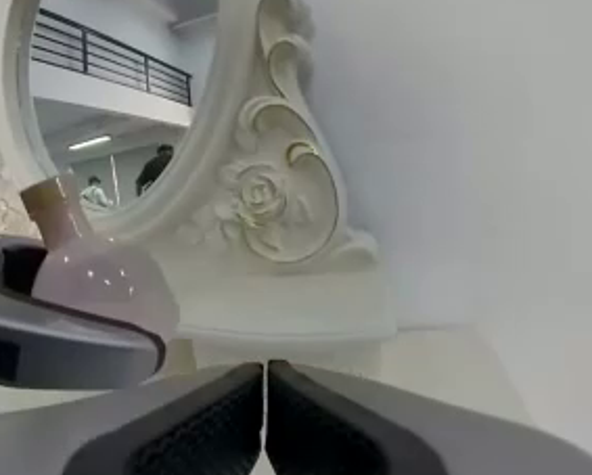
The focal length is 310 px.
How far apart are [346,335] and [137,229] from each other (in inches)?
11.73

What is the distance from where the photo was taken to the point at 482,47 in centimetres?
28.5

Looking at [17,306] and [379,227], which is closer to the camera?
[17,306]

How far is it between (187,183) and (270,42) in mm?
184

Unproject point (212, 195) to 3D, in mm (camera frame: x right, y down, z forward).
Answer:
(-98, -49, 361)

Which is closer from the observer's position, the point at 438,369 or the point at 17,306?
the point at 17,306

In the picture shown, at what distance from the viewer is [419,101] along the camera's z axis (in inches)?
12.20

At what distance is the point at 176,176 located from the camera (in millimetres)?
350

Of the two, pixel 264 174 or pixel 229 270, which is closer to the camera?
pixel 264 174

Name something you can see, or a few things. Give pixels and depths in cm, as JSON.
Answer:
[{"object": "bottle", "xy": [97, 281], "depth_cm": 14.0}]

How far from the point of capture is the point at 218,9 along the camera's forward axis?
29.5 cm

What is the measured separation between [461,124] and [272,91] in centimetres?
20.5

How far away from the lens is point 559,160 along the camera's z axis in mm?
296

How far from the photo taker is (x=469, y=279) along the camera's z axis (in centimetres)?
33.9

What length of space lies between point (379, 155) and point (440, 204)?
3.29 inches

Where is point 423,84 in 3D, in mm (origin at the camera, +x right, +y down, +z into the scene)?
(139, -159, 305)

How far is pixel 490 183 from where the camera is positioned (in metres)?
0.315

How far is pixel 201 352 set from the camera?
269 mm
